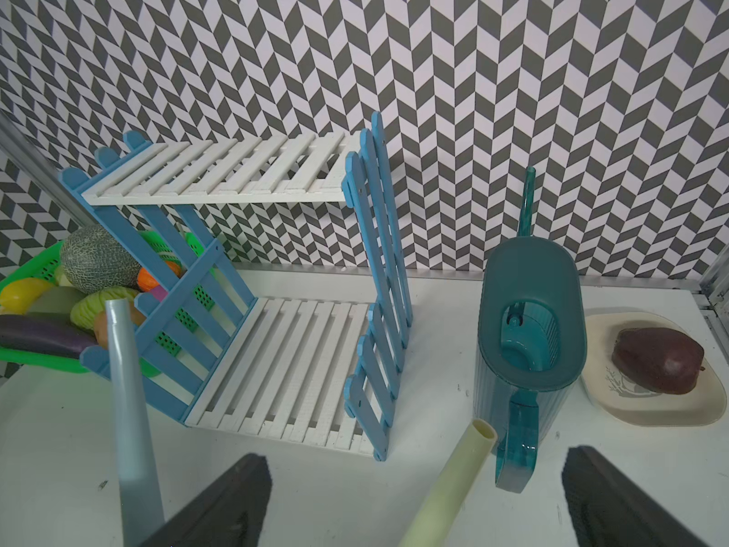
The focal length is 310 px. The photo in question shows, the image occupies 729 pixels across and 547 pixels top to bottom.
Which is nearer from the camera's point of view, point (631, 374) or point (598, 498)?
point (598, 498)

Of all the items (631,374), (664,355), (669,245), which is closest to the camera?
(664,355)

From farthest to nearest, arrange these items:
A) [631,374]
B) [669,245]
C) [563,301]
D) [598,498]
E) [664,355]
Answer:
[669,245], [631,374], [664,355], [563,301], [598,498]

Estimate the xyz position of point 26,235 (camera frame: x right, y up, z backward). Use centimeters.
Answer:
(-57.9, 6.0, -57.0)

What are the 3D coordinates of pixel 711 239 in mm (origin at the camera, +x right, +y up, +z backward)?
(487, 45, -396)

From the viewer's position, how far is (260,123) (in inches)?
18.12

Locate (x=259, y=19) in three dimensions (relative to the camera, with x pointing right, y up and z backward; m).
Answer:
(-0.122, 0.277, -0.375)

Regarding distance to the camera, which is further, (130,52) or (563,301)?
(130,52)

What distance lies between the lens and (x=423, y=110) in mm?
393

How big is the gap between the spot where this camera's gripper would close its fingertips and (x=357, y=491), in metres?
0.31

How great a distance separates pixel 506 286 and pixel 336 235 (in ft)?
1.19

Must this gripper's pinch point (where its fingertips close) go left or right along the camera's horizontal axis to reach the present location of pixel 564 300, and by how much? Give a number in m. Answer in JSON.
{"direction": "right", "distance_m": 0.165}

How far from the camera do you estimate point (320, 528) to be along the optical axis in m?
0.33

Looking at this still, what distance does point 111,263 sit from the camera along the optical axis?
49.9cm

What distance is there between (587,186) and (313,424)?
1.546 feet

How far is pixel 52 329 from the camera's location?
1.547 feet

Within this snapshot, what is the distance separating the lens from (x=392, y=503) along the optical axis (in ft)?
1.09

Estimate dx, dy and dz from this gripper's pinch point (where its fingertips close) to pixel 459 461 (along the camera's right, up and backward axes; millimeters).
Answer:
(48, -49, -78)

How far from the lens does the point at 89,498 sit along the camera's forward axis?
0.40 metres

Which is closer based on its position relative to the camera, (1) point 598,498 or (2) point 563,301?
(1) point 598,498

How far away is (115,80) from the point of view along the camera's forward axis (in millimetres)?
467

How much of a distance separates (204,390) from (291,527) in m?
0.22

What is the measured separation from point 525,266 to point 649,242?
30.2 cm

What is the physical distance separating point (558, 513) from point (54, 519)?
58.2 centimetres

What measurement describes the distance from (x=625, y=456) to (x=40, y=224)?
0.95 meters

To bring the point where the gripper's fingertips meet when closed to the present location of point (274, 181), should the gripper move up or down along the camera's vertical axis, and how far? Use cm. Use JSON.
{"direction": "up", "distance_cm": 12.5}

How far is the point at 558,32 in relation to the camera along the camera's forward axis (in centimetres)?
30.7
